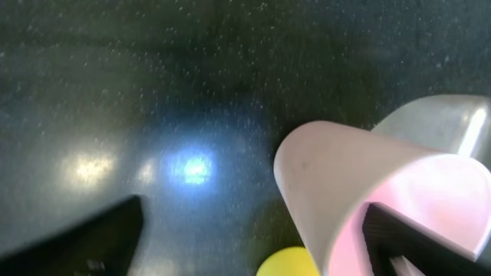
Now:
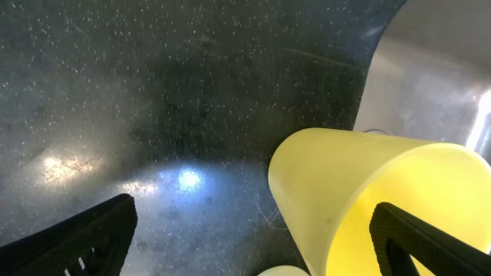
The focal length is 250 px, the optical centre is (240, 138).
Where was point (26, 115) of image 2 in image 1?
out of view
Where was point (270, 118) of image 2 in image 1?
[250, 251]
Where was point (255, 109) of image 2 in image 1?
[236, 248]
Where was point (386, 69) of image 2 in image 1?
hidden
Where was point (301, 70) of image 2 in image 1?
[273, 211]
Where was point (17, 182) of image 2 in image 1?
out of view
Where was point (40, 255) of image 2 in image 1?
on the gripper
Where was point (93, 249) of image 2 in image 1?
on the gripper
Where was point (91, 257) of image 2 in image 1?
on the gripper
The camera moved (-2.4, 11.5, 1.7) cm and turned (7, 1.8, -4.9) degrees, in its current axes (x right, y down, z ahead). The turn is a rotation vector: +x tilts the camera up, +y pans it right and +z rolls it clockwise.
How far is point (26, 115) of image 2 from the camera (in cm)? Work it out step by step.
Same point in image 1: out of view, so can't triangulate
Depth ≈ 11.4 cm
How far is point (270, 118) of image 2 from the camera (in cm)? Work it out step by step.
Same point in image 1: (250, 251)
Lens distortion: small
With the camera's turn undone = (250, 251) rotated by (-7, -1.8, 4.9) degrees = (231, 290)
Shift in y = 290 − 118 = 172 px
Pixels from centre = 290 − 138 = 152 px
Depth = (focal length × move down − pixels from centre × move ahead) / shift = (250 × 11.5 − 152 × 1.7) / 172 = (2875 − 258.4) / 172 = 2616.6 / 172 = 15.2 cm
